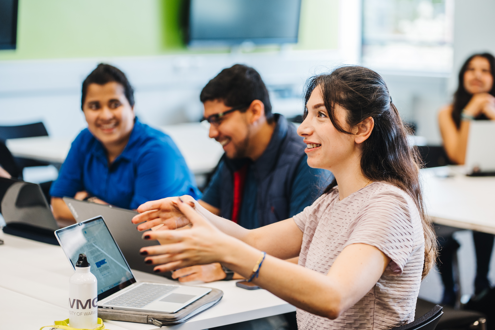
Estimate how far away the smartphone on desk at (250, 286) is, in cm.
338.1
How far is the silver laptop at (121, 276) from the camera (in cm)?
325.2
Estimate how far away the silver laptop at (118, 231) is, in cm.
342.5
